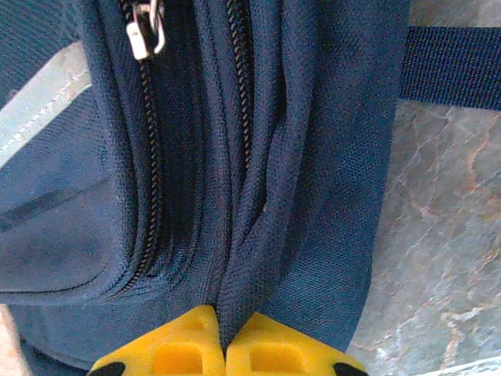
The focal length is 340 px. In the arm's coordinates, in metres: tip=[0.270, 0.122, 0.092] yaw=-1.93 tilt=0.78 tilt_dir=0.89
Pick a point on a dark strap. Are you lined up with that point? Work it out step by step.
Dark strap: pixel (454, 54)
Where the gripper would land if lowered vertically: (281, 292)
Offset right in the image ≈ 0.030 m
Offset up in the image ≈ 0.076 m
Image right, in the arm's axes = (cos(yaw), sin(yaw)) = (cos(-1.93), sin(-1.93)) = (-0.352, -0.936)
Image up, in the arm's axes = (-sin(yaw), cos(yaw)) = (0.936, -0.352)
Move = offset right · image right + offset up · image up = 0.030 · (-0.352, -0.936) + 0.076 · (0.936, -0.352) = (0.061, -0.055) m
Goal = tip + move = (0.270, 0.122) + (0.061, -0.055) = (0.331, 0.067) m
Length of the move = √(0.061² + (-0.055)²) = 0.082 m
Lined up (within 0.02 m)? 0.082 ≥ 0.02, so no
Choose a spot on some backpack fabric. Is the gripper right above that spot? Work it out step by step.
Backpack fabric: pixel (250, 253)
Where the gripper would land if lowered vertically: (281, 292)
Offset right in the image ≈ 0.009 m (measured in the arm's xy plane; from this camera angle, the point appears left of the landing spot)
Offset up in the image ≈ 0.025 m
Image right, in the arm's axes = (cos(yaw), sin(yaw)) = (cos(-1.93), sin(-1.93)) = (-0.352, -0.936)
Image up, in the arm's axes = (-sin(yaw), cos(yaw)) = (0.936, -0.352)
Move = offset right · image right + offset up · image up = 0.009 · (-0.352, -0.936) + 0.025 · (0.936, -0.352) = (0.020, -0.017) m
Goal = tip + move = (0.270, 0.122) + (0.020, -0.017) = (0.290, 0.105) m
Length of the move = √(0.020² + (-0.017)²) = 0.026 m
Lined up (within 0.02 m)? 0.026 ≥ 0.02, so no
